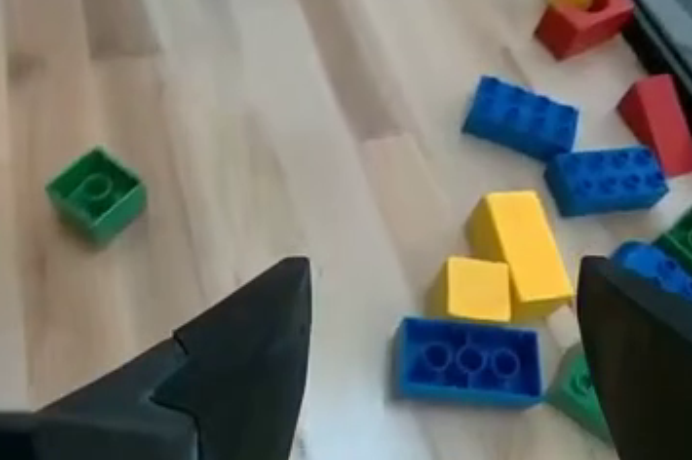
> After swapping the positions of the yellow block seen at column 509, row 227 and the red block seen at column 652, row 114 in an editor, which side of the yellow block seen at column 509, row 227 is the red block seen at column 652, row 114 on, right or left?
left
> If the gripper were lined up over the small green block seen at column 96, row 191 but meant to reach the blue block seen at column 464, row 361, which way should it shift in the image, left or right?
right
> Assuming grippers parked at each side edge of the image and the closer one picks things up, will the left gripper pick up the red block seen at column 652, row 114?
no
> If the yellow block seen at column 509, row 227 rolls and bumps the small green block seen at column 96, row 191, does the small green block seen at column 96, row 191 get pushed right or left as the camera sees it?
left
